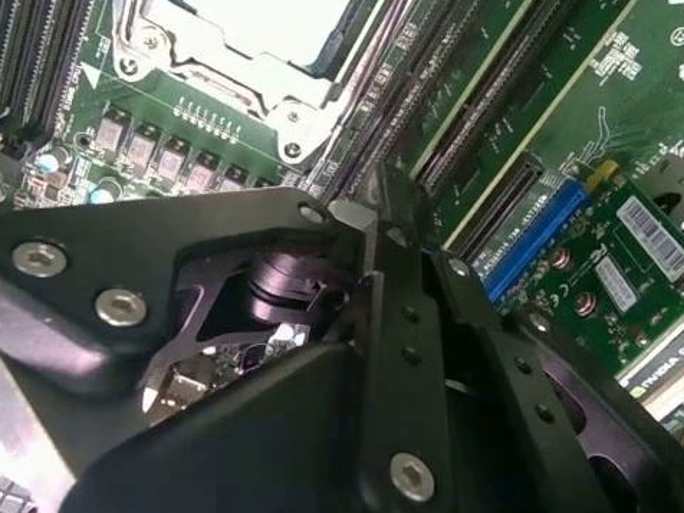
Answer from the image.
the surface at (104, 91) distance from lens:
177 millimeters.
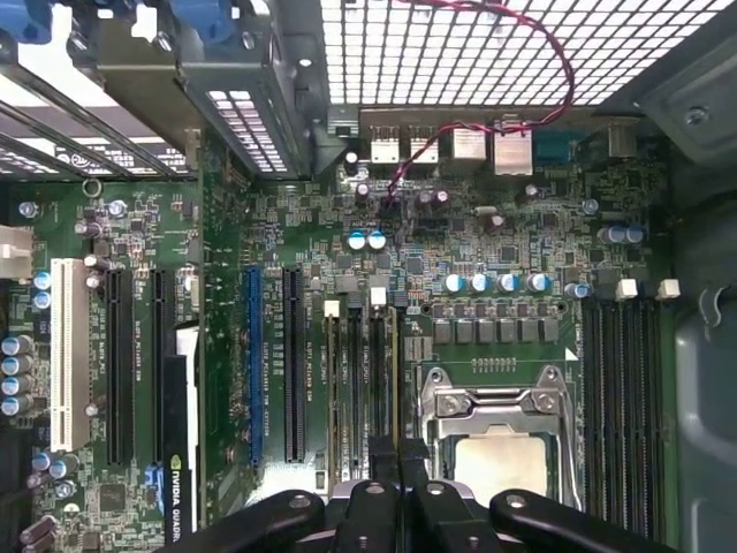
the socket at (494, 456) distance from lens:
212 millimeters.
